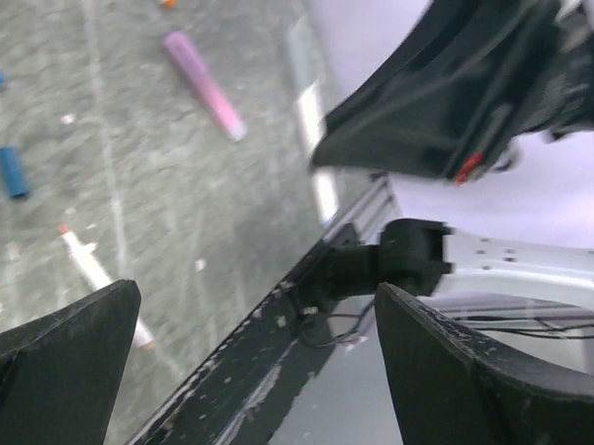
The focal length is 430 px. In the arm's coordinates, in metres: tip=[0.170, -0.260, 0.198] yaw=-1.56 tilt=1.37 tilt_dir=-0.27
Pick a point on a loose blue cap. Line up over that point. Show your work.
Loose blue cap: pixel (10, 171)
Where the gripper would land: (17, 329)
Gap right in the image ≈ -0.028 m
Gap up in the image ≈ 0.093 m
Image right, in the arm's axes = (cos(yaw), sin(yaw)) = (cos(-1.56), sin(-1.56)) = (0.011, -1.000)
Image up, in the arm's axes = (-sin(yaw), cos(yaw)) = (1.000, 0.011)
Move = gap right × image right + gap up × image up = -0.028 × (0.011, -1.000) + 0.093 × (1.000, 0.011) = (0.093, 0.029) m
Goal = tip + move = (0.170, -0.260) + (0.093, 0.029) = (0.263, -0.231) m
Length of the move = √(0.093² + 0.029²) = 0.097 m
Already lined up (within 0.02 m)? 0.097 ≥ 0.02, so no
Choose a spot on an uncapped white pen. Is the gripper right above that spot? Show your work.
Uncapped white pen: pixel (97, 272)
Where the gripper would land: (17, 329)
Gap right in the image ≈ 0.042 m
Gap up in the image ≈ 0.045 m
Image right, in the arm's axes = (cos(yaw), sin(yaw)) = (cos(-1.56), sin(-1.56)) = (0.011, -1.000)
Image up, in the arm's axes = (-sin(yaw), cos(yaw)) = (1.000, 0.011)
Move = gap right × image right + gap up × image up = 0.042 × (0.011, -1.000) + 0.045 × (1.000, 0.011) = (0.045, -0.042) m
Goal = tip + move = (0.170, -0.260) + (0.045, -0.042) = (0.215, -0.302) m
Length of the move = √(0.045² + (-0.042)²) = 0.062 m
Lined up (within 0.02 m)? 0.062 ≥ 0.02, so no
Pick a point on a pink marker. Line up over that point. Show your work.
Pink marker: pixel (206, 84)
Where the gripper would land: (17, 329)
Gap right in the image ≈ 0.115 m
Gap up in the image ≈ 0.246 m
Image right, in the arm's axes = (cos(yaw), sin(yaw)) = (cos(-1.56), sin(-1.56)) = (0.011, -1.000)
Image up, in the arm's axes = (-sin(yaw), cos(yaw)) = (1.000, 0.011)
Move = gap right × image right + gap up × image up = 0.115 × (0.011, -1.000) + 0.246 × (1.000, 0.011) = (0.247, -0.112) m
Goal = tip + move = (0.170, -0.260) + (0.247, -0.112) = (0.417, -0.372) m
Length of the move = √(0.247² + (-0.112)²) = 0.271 m
Already lined up (within 0.02 m)? 0.271 ≥ 0.02, so no
